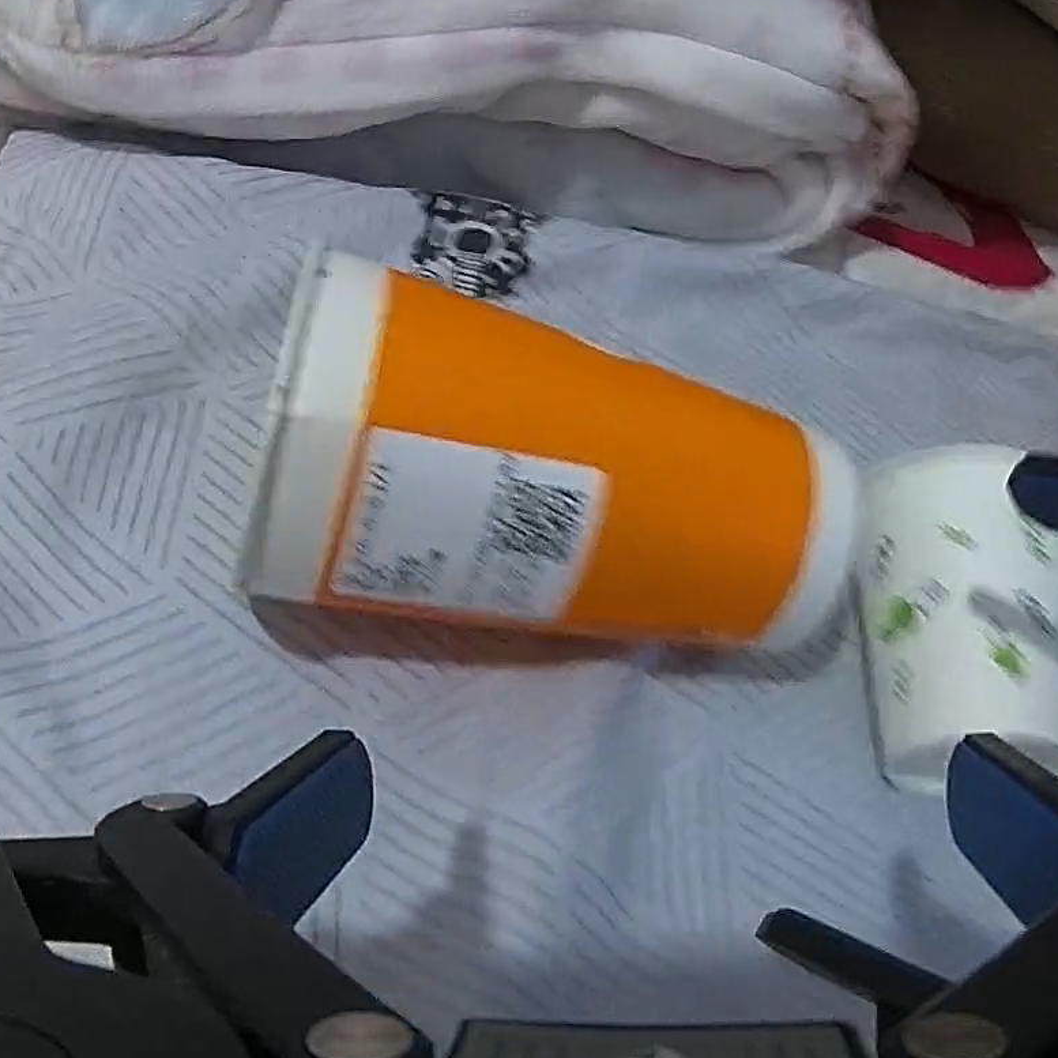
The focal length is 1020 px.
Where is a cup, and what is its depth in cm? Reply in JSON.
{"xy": [460, 463], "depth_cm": 19.2}
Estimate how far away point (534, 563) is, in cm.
20.6
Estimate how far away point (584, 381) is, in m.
0.212
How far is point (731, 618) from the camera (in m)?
0.235
